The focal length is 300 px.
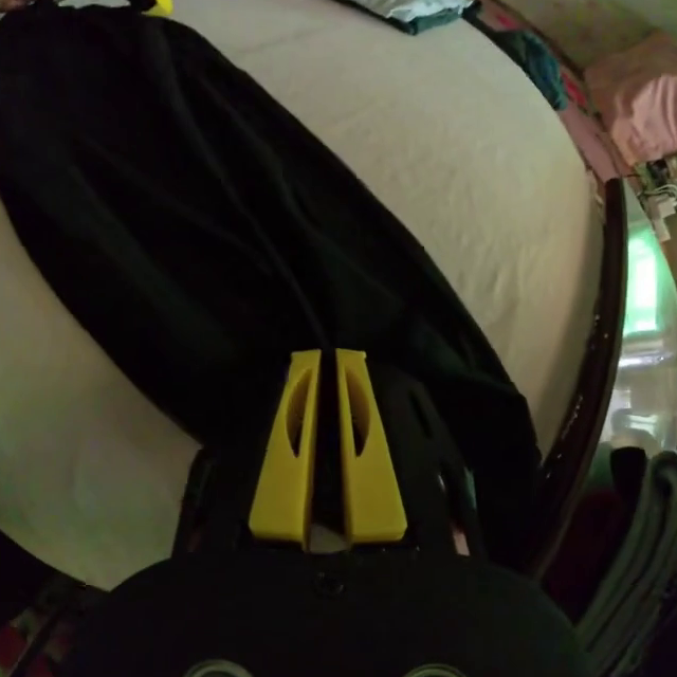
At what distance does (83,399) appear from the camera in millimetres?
147

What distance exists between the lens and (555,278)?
0.286 meters

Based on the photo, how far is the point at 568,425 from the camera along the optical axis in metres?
0.251

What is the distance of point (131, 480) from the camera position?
0.488 ft

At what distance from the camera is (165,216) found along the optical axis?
172 millimetres

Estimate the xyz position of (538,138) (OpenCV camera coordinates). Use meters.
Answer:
(0.308, -0.310, 0.336)

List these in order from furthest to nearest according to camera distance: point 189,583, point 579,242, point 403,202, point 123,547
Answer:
point 579,242 > point 403,202 > point 123,547 > point 189,583

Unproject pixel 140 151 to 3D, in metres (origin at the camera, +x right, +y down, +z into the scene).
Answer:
(-0.147, -0.144, 0.169)

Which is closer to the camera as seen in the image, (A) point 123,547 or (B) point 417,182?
(A) point 123,547

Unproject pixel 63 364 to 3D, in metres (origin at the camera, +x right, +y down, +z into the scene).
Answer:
(-0.182, 0.014, 0.145)

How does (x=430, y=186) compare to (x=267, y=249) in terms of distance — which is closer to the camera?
(x=267, y=249)

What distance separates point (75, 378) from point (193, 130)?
0.197m

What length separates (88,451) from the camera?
0.143 m

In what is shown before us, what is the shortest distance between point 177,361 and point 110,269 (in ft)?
0.256

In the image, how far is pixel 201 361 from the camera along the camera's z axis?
0.559 feet

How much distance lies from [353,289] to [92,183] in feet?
0.702

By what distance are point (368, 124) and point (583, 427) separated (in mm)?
359

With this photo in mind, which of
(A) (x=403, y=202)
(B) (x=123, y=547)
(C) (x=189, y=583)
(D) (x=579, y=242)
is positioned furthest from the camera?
(D) (x=579, y=242)

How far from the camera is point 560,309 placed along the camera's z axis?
0.281 meters

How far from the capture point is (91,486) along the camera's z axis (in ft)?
0.456

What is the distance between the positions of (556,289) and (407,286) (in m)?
0.208

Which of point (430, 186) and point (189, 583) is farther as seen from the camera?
point (430, 186)

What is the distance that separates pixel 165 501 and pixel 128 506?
0.028 m
